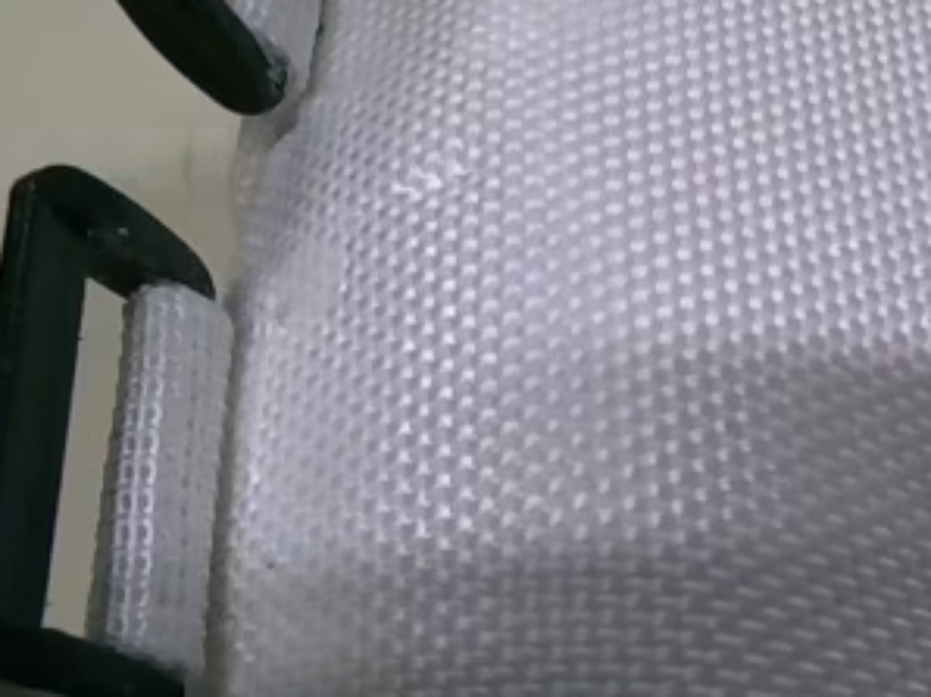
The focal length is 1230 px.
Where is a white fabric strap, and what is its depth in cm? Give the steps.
Pixel: (160, 486)
Opposite edges: (143, 656), (177, 289)
Apparent size = sqrt((177 - 143)^2 + (656 - 289)^2) = 369 px
Real size: about 2.3 cm
Distance = focal length * real size / apparent size = 1230 * 2.3 / 369 = 7.7 cm
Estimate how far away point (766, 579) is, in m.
0.070
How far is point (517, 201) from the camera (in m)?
0.078
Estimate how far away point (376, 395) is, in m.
0.075
